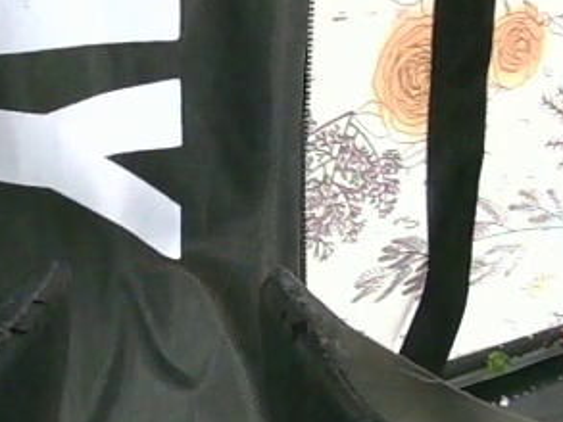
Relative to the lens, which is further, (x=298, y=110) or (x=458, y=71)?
(x=458, y=71)

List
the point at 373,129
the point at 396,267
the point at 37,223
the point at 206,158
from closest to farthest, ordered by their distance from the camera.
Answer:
the point at 37,223, the point at 206,158, the point at 373,129, the point at 396,267

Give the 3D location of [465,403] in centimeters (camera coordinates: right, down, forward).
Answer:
(2.0, 2.2, 8.9)

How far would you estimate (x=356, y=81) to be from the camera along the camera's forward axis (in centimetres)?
23.1

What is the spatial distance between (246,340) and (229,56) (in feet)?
0.274

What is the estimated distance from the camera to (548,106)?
283 mm

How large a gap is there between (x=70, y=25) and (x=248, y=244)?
0.081 metres

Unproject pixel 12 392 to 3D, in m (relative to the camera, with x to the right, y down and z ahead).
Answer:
(-0.038, 0.026, 0.102)

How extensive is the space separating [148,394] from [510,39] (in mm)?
167

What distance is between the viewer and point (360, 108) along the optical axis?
0.235 m

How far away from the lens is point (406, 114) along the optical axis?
246 mm

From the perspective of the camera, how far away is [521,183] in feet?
0.942

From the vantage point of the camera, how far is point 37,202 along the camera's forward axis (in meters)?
0.172

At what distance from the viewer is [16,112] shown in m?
0.162

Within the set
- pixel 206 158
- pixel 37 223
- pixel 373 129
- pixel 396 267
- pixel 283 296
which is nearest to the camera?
pixel 283 296

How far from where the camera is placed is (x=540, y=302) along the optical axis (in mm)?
313

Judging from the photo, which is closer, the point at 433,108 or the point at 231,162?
the point at 231,162

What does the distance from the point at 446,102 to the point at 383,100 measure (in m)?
0.027

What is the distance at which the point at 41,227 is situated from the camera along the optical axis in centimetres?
17.5

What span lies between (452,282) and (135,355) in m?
0.128

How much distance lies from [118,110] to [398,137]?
10.4 centimetres

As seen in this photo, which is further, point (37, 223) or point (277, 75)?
point (277, 75)

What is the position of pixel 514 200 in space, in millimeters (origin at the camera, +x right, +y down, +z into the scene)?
(84, -4, 287)
